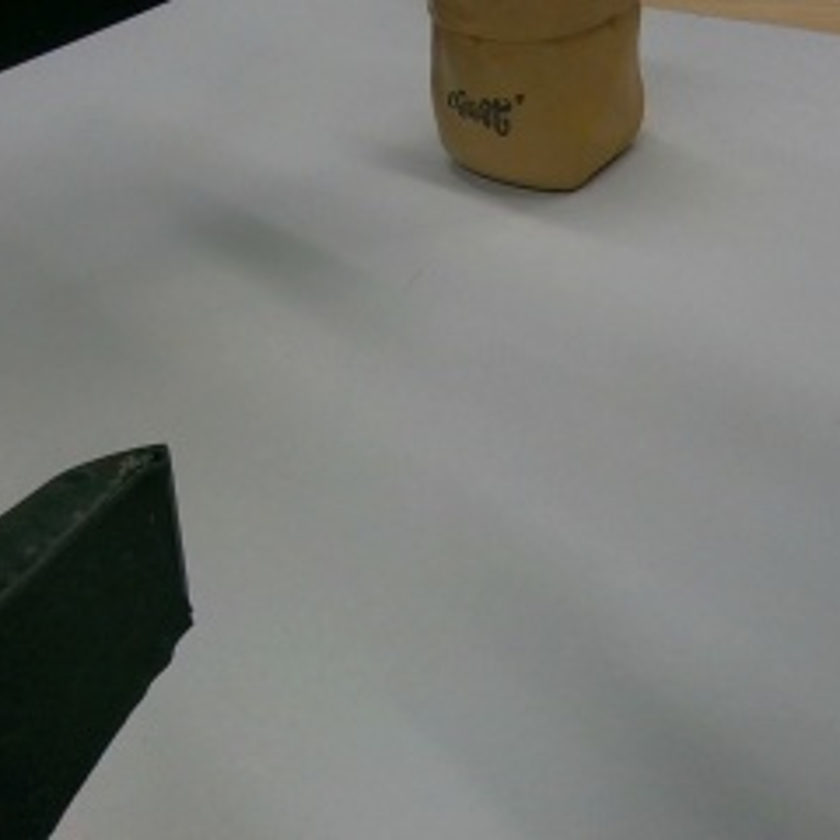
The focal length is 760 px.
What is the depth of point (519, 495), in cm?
19.7
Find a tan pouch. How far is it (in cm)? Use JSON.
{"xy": [537, 78], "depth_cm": 26.5}
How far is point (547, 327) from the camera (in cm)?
24.2
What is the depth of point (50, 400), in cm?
25.7
